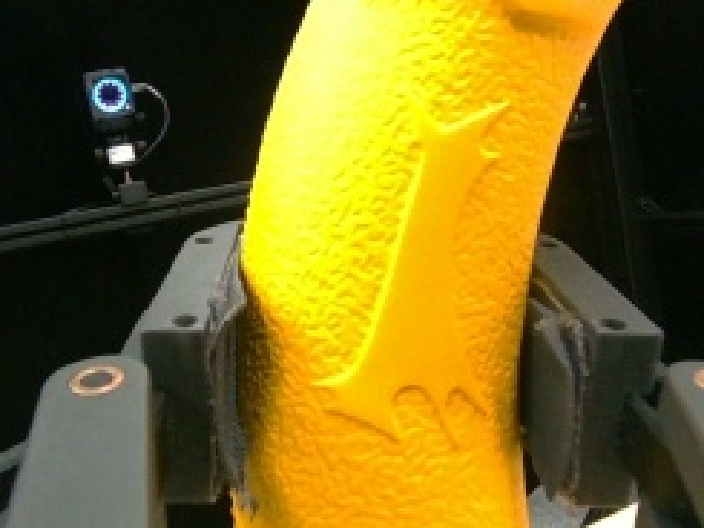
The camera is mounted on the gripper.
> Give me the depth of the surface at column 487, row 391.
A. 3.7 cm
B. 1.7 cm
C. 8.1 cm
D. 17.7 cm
C. 8.1 cm
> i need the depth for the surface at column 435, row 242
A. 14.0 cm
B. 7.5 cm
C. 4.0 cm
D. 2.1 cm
B. 7.5 cm
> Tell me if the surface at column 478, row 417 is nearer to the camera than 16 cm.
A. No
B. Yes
B. Yes
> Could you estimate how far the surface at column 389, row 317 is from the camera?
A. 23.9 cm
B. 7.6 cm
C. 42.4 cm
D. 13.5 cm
B. 7.6 cm
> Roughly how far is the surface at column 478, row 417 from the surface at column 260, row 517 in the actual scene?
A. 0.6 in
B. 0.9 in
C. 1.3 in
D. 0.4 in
C. 1.3 in
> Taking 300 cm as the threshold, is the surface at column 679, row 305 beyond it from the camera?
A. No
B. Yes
A. No
